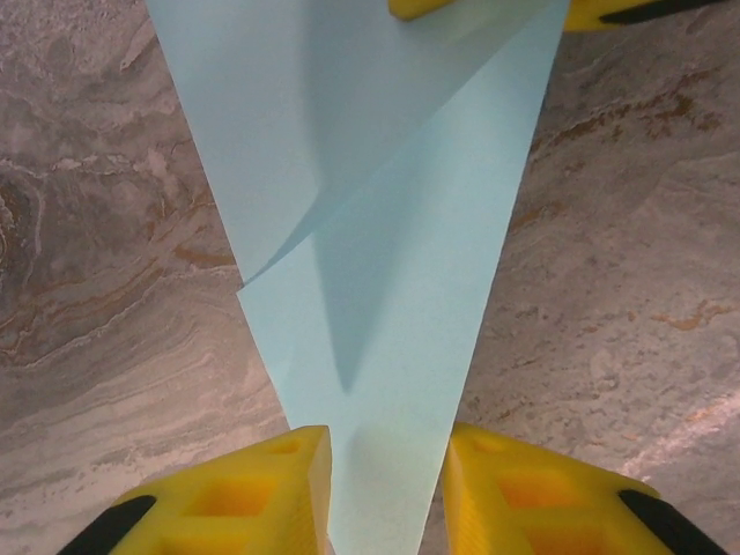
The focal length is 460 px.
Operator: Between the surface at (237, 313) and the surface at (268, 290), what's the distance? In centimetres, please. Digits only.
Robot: 1.2
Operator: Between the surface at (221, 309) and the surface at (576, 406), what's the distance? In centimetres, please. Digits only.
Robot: 9.6
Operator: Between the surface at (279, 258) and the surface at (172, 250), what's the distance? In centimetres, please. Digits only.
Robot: 3.4
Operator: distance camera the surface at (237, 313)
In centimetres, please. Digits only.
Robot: 12.7
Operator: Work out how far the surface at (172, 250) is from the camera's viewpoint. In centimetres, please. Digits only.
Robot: 13.2
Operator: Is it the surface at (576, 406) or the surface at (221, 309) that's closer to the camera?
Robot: surface at (576, 406)
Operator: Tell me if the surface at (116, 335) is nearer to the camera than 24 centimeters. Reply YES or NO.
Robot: YES.
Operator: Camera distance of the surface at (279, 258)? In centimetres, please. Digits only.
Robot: 12.5
